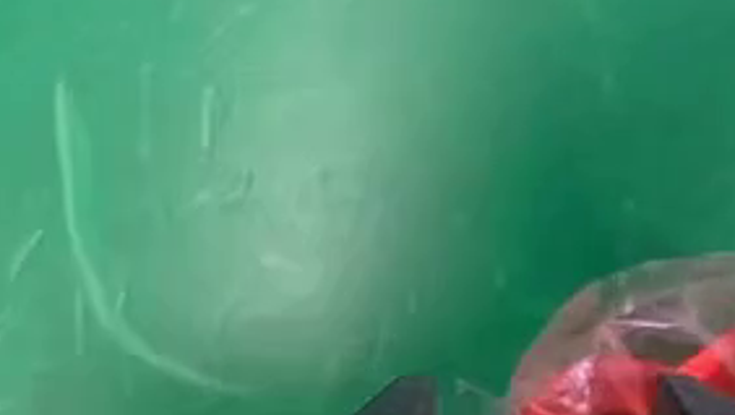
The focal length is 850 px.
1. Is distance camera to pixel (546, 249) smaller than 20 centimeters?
yes
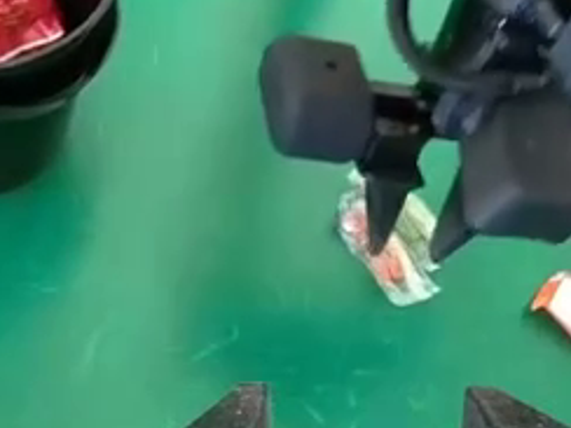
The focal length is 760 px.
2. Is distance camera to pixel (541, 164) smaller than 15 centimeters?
no
